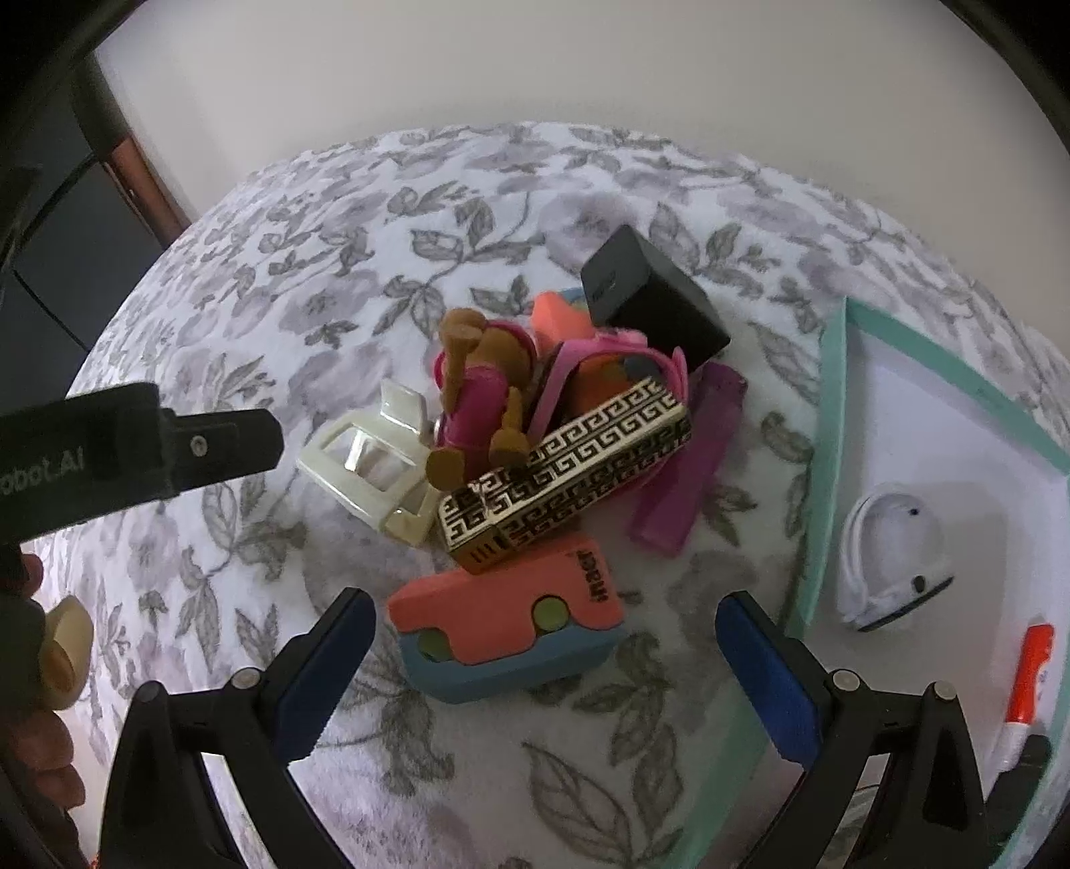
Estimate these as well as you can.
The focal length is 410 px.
Quick question, how long is the patterned box?
(1) 0.079 m (2) 0.039 m (3) 0.019 m
-> (1) 0.079 m
How wide do my fingers need to spread to hold the patterned box?
(1) 0.060 m (2) 0.094 m (3) 0.024 m (4) 0.038 m
-> (3) 0.024 m
Of the eraser and the floral bed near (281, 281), which lies nearer to the camera?
(1) the floral bed (2) the eraser
-> (2) the eraser
How far from the camera would you say the dog toy is?
(1) 0.067 m (2) 0.218 m (3) 0.121 m
-> (3) 0.121 m
Estimate how far the dog toy near (482, 395) lies from the tray near (826, 468) in the physical scene.
(1) 0.118 m (2) 0.032 m (3) 0.061 m (4) 0.228 m
-> (1) 0.118 m
